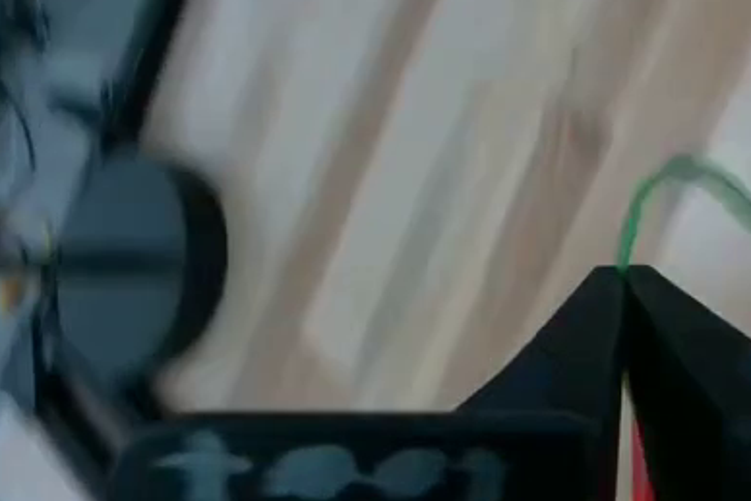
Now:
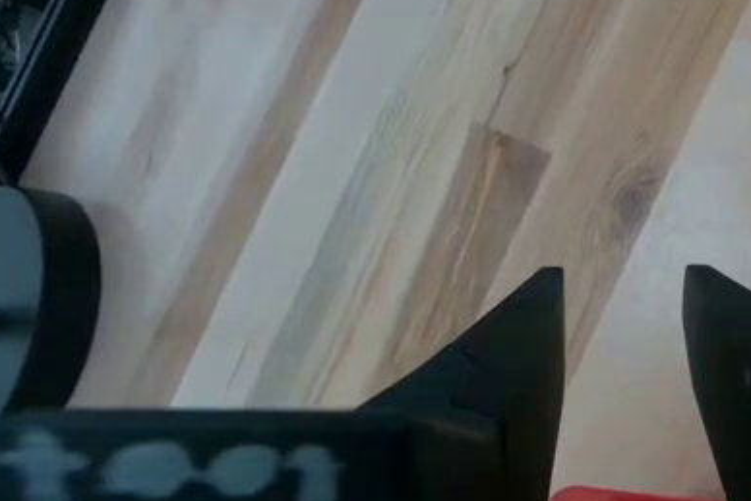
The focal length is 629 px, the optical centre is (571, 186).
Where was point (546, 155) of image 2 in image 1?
[610, 131]
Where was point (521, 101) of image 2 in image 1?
[588, 84]
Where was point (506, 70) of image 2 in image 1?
[573, 58]
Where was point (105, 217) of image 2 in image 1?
[221, 179]
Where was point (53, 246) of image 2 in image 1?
[186, 205]
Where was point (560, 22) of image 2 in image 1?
[618, 18]
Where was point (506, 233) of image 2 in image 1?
[580, 191]
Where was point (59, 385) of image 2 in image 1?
[202, 318]
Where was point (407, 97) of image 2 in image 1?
[488, 79]
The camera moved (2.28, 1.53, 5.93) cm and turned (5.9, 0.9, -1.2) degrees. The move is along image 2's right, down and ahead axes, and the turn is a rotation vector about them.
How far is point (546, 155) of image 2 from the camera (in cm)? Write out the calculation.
Same point in image 1: (610, 131)
Lens distortion: small
Without the rotation = (610, 131) rotated by (-5.9, -0.9, 1.2) degrees = (600, 197)
Shift in x = 600 − 546 = 54 px
Pixels from centre = 600 − 571 = 29 px
Depth = (focal length × move right − pixels from centre × move ahead) / shift = (629 × 2.28 − 29 × 5.93) / 54 = (1434.12 − 171.97) / 54 = 1262.15 / 54 = 23.4 cm
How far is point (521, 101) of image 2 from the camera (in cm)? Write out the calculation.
Same point in image 1: (588, 84)
Lens distortion: small
Without the rotation = (588, 84) rotated by (-5.9, -0.9, 1.2) degrees = (579, 150)
Shift in x = 579 − 521 = 58 px
Pixels from centre = 579 − 571 = 8 px
Depth = (focal length × move right − pixels from centre × move ahead) / shift = (629 × 2.28 − 8 × 5.93) / 58 = (1434.12 − 47.44) / 58 = 1386.68 / 58 = 23.9 cm
